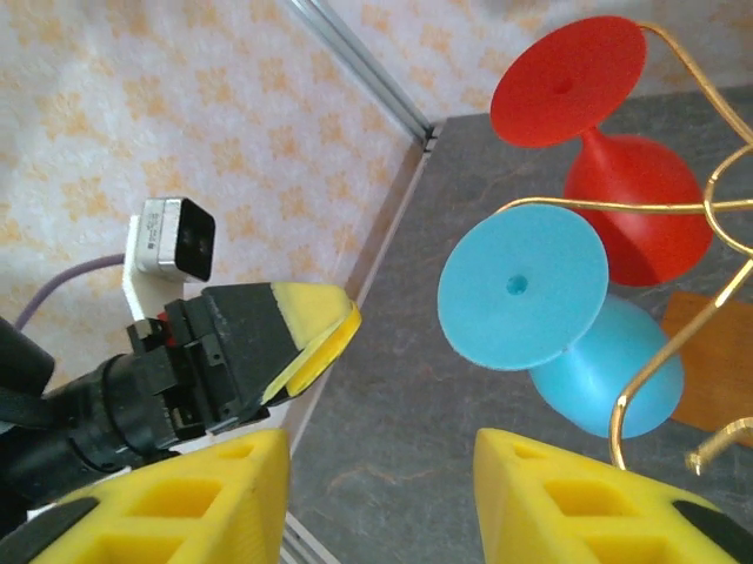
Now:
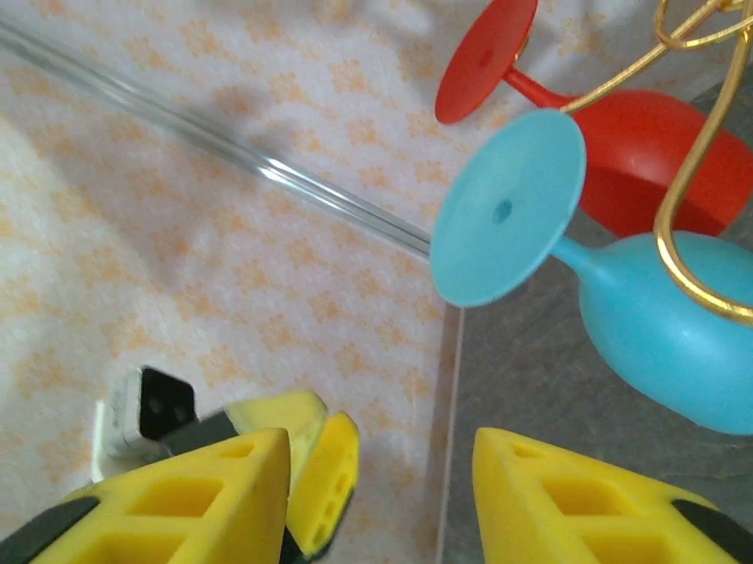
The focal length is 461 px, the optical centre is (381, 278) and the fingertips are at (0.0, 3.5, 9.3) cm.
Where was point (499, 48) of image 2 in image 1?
[581, 85]
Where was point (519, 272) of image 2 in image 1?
[526, 358]
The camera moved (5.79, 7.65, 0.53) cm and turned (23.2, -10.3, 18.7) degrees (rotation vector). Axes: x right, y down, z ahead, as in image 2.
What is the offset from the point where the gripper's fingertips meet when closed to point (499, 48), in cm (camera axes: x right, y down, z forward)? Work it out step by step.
Same point in image 1: (581, 85)
Lens distortion: small
With the camera's turn undone = (581, 85) rotated by (-23.2, 10.3, -18.7) degrees = (616, 208)
Shift in y = 208 - 48 = 160 px
Pixels from centre = 208 - 278 = -70 px
Depth = (focal length * move down - pixels from centre * move ahead) / shift = (461 * 7.65 - (-70) * 0.53) / 160 = (3526.65 - (-37.1)) / 160 = 3563.75 / 160 = 22.3 cm
Right of the camera = (x - centre x) * depth / focal length = (499 - 381) * 22.3 / 461 = 5.7 cm
Down from the camera = (y - centre y) * depth / focal length = (48 - 278) * 22.3 / 461 = -11.1 cm
Offset = (right, down, depth) - fingertips = (5.7, -11.1, 22.3) - (0.0, 3.5, 9.3) = (5.7, -14.6, 13.0) cm
Between the fingers? no
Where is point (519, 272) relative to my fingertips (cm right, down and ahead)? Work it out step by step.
Same point in image 1: (526, 358)
Lens distortion: small
With the camera's turn undone = (526, 358) rotated by (-23.2, 10.3, -18.7) degrees = (713, 508)
Shift in y = 508 - 272 = 236 px
Pixels from centre = 508 - 278 = 230 px
Depth = (focal length * move down - pixels from centre * move ahead) / shift = (461 * 7.65 - 230 * 0.53) / 236 = (3526.65 - 121.9) / 236 = 3404.75 / 236 = 14.4 cm
Right of the camera = (x - centre x) * depth / focal length = (519 - 381) * 14.4 / 461 = 4.3 cm
Down from the camera = (y - centre y) * depth / focal length = (272 - 278) * 14.4 / 461 = -0.2 cm
Offset = (right, down, depth) - fingertips = (4.3, -0.2, 14.4) - (0.0, 3.5, 9.3) = (4.3, -3.7, 5.1) cm
Between the fingers? no
